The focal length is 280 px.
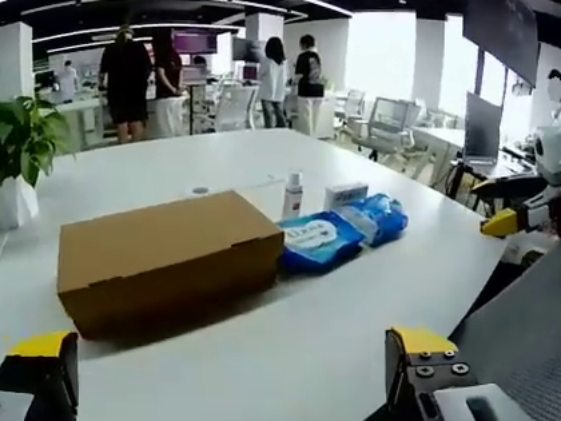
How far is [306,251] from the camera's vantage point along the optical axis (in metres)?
0.452

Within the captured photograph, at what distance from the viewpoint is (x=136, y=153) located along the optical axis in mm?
932

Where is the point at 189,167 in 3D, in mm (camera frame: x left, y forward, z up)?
(278, 825, 132)

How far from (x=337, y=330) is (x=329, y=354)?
0.042 meters

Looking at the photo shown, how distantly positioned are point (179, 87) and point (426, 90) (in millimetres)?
4436

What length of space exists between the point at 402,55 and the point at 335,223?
567.7cm

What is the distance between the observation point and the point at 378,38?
485.8 cm

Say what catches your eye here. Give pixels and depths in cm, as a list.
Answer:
- round white table (237, 388): 26.1 cm

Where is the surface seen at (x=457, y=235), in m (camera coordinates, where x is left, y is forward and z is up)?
(-0.449, 0.605, -0.062)

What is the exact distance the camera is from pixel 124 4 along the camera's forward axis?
402.5cm

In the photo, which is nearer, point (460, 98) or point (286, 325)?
point (286, 325)

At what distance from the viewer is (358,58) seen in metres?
5.380

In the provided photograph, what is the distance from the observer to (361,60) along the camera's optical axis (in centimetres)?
534.3

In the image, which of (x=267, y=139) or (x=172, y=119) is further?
(x=172, y=119)

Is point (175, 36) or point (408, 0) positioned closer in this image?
point (175, 36)

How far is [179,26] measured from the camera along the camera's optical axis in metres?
5.631

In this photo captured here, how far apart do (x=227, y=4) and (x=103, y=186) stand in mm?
6809

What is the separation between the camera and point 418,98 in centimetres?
471.6
